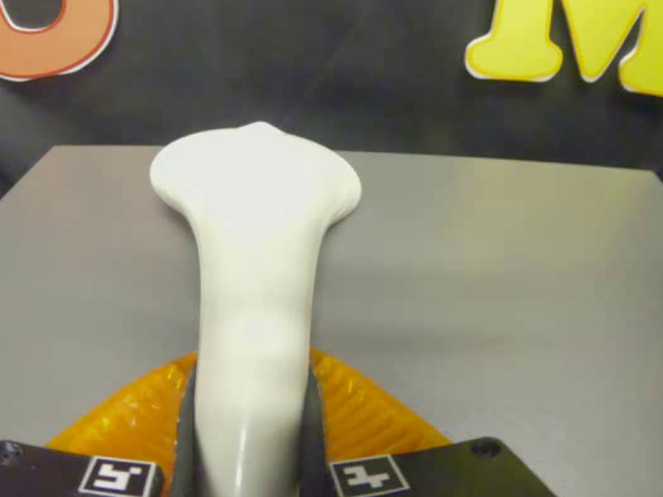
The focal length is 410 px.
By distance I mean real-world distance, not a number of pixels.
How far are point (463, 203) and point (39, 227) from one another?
22.5 centimetres

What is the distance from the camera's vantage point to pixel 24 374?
0.392 feet

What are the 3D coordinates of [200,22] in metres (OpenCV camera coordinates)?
(-0.121, -0.253, 0.323)

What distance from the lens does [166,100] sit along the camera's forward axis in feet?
1.267

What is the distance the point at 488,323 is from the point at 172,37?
1.301ft

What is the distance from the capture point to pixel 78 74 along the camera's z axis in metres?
0.350

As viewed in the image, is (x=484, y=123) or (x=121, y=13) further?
(x=484, y=123)

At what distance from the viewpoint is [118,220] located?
0.182m

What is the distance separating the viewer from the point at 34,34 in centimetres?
29.7

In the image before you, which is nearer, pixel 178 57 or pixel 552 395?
pixel 552 395

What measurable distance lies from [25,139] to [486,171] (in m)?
0.532

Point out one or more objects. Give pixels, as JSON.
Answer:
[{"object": "white garment steamer", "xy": [253, 290]}]

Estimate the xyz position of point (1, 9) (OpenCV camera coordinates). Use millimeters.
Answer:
(-365, -304, 261)

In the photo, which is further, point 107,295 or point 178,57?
point 178,57

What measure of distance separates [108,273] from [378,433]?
13.4 centimetres

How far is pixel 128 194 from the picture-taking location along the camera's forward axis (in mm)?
196

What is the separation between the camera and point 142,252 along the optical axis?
170 mm

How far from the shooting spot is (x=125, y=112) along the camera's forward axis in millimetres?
392
